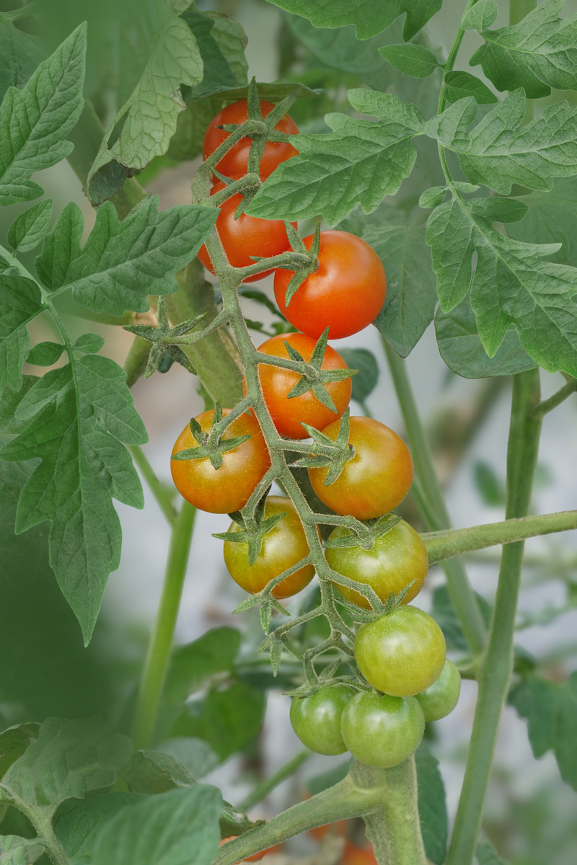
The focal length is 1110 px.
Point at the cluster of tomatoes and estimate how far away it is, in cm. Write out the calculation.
Location: (353, 490)
Edge pixels: (244, 101), (389, 765)
Apparent span = √((389 - 244)² + (765 - 101)²) = 680 px
Actual span ≈ 18.3 cm
Depth = focal length · actual span / apparent span = 1110 · 18.3 / 680 = 29.9 cm
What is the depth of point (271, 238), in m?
0.317
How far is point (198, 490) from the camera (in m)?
0.300
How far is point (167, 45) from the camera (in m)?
0.299
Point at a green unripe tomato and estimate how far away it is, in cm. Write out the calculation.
Location: (400, 651)
Edge pixels: (360, 671), (442, 631)
Apparent span = √((442 - 360)² + (671 - 631)²) = 91 px
Actual span ≈ 2.3 cm
Depth = focal length · actual span / apparent span = 1110 · 2.3 / 91 = 28.1 cm
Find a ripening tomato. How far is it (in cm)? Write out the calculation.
Location: (335, 288)
Edge pixels: (294, 326), (374, 251)
Apparent span = √((374 - 294)² + (326 - 251)²) = 110 px
Actual span ≈ 3.0 cm
Depth = focal length · actual span / apparent span = 1110 · 3.0 / 110 = 30.3 cm
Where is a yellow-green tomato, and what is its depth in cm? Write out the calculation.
Location: (381, 563)
Edge pixels: (330, 566), (428, 561)
Apparent span = √((428 - 330)² + (566 - 561)²) = 98 px
Actual span ≈ 2.6 cm
Depth = focal length · actual span / apparent span = 1110 · 2.6 / 98 = 29.4 cm
